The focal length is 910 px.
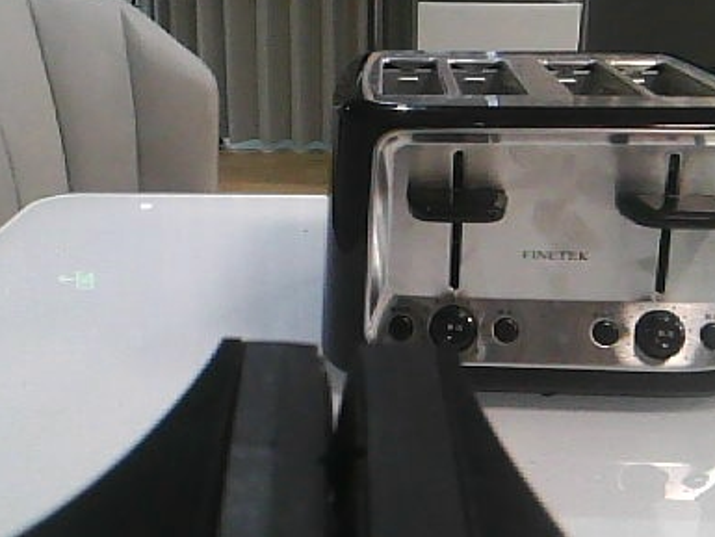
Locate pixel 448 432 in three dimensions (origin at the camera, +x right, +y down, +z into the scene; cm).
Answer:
(0.9, 1.6, 9.3)

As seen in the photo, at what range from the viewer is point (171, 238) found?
2.629ft

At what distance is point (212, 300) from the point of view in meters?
0.68

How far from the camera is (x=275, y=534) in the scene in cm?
7.7

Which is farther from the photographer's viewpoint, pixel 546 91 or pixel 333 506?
pixel 546 91

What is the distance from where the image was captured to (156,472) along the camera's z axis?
0.08 m

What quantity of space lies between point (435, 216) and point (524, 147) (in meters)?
0.06

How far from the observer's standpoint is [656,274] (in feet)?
1.69

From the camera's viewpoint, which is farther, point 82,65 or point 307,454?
point 82,65

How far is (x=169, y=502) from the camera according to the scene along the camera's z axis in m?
0.08

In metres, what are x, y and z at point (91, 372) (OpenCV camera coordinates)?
(-0.165, 0.064, 0.573)

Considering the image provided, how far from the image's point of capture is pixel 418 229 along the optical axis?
0.51m

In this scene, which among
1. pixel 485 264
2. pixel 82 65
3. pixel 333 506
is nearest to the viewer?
pixel 333 506

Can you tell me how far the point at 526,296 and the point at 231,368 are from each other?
0.43m

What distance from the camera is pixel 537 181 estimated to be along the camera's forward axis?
49.8 centimetres

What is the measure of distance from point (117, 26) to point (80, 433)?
40.39 inches

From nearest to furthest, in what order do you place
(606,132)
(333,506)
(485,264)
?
(333,506) < (606,132) < (485,264)

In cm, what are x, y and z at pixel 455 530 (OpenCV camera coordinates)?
(0.8, 2.2, 7.8)

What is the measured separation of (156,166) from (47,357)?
92.4cm

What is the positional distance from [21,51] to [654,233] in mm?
1100

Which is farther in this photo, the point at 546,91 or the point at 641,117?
the point at 546,91

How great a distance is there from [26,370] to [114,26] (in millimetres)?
943

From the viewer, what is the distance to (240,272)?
73.0cm
